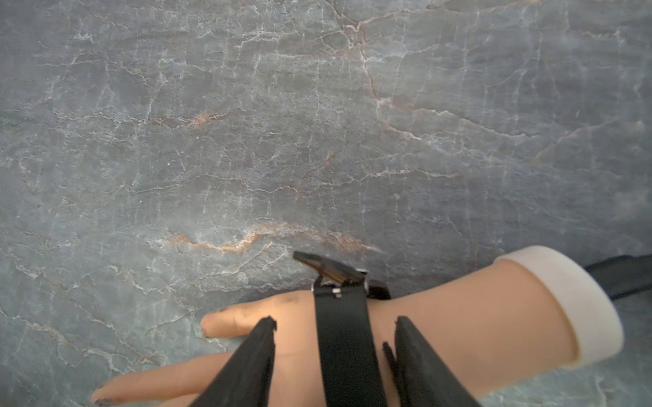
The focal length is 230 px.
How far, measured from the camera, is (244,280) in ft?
0.56

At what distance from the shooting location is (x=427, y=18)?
0.579ft

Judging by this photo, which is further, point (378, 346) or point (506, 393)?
point (506, 393)

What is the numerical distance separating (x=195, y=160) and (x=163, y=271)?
9.0 centimetres

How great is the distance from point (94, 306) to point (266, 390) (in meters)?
0.21

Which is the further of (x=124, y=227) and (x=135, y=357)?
(x=124, y=227)

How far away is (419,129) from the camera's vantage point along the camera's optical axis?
163 mm

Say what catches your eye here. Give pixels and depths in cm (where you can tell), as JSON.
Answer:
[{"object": "watch", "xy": [342, 338]}, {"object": "grey slate table", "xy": [318, 123], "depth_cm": 18.1}]

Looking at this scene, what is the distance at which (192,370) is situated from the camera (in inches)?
5.21

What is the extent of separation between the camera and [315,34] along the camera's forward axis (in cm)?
19.6

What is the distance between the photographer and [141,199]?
205 millimetres

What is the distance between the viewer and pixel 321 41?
19.3cm

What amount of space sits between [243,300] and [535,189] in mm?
208

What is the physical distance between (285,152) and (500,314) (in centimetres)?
16.1

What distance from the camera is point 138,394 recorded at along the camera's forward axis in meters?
0.13

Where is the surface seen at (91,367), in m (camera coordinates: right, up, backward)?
(-0.195, -0.128, -0.187)

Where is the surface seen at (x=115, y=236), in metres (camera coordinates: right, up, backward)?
(-0.191, -0.030, -0.204)

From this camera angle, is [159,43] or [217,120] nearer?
[217,120]
